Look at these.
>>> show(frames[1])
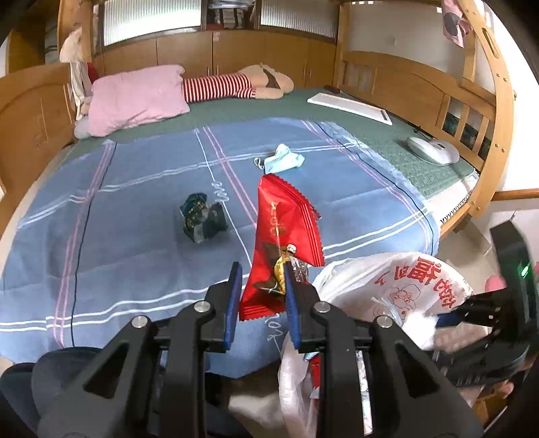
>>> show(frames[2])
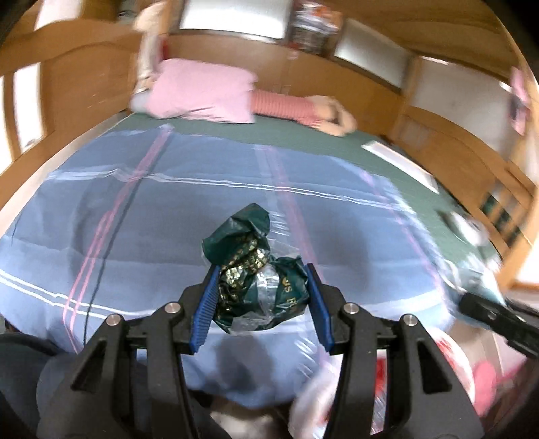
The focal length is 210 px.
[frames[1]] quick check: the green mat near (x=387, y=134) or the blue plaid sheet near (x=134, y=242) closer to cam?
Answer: blue plaid sheet
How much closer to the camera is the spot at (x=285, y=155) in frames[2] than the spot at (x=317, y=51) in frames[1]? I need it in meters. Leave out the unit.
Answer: 0.633
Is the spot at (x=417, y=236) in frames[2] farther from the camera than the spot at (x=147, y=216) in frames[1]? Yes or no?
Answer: yes
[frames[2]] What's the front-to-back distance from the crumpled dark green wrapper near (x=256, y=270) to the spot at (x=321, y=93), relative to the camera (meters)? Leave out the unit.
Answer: 1.168
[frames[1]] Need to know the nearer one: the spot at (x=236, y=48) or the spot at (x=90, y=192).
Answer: spot at (x=90, y=192)
